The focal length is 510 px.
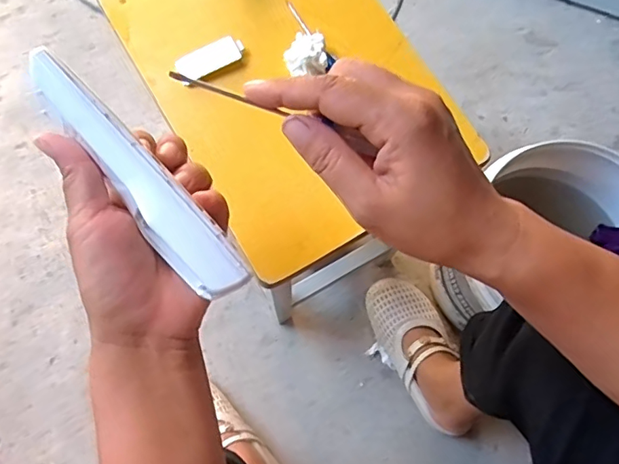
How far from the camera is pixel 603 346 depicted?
286 mm

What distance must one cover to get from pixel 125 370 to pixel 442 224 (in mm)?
180

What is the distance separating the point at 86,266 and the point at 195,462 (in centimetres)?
11.9

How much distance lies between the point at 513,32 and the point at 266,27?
0.695m

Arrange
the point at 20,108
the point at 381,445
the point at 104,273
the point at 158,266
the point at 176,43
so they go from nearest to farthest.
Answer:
the point at 104,273 < the point at 158,266 < the point at 176,43 < the point at 381,445 < the point at 20,108

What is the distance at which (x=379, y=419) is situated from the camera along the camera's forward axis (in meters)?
0.797

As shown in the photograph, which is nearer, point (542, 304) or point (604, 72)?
point (542, 304)

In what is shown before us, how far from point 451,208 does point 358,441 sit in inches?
24.91

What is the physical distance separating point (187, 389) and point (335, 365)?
0.560 m

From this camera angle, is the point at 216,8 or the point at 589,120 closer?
the point at 216,8

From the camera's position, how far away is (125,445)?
26.5cm

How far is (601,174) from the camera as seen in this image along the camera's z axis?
68.4 centimetres

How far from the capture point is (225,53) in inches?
18.12

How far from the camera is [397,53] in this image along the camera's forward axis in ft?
1.567

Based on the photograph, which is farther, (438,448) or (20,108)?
(20,108)

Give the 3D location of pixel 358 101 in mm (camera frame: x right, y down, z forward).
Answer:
(23, -62, 242)

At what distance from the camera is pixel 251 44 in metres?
0.470

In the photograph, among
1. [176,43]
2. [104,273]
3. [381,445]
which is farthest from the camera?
[381,445]

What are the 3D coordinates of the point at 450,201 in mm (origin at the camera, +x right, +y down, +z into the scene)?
(68, -15, 247)

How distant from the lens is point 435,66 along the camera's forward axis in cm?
98.7

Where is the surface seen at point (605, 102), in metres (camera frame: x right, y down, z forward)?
(0.556, -0.244, 0.957)

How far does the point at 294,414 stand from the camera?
0.791 meters

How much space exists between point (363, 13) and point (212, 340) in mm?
543
